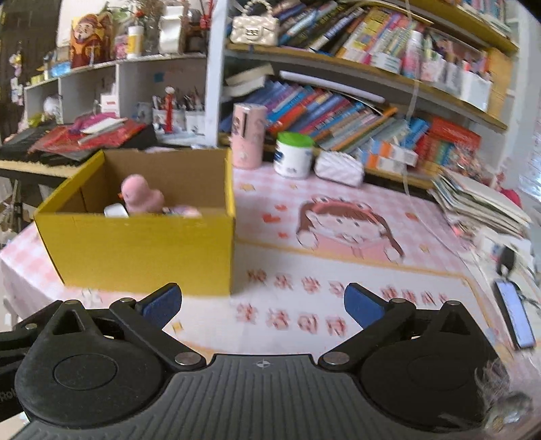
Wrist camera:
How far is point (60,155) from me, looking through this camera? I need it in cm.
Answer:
52.6 cm
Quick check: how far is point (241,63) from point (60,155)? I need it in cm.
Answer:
61.3 cm
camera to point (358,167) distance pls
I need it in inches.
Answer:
23.7 in
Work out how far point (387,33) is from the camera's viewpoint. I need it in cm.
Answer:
49.7 cm
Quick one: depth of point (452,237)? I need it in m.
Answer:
0.486 m
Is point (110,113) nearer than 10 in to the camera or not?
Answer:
no
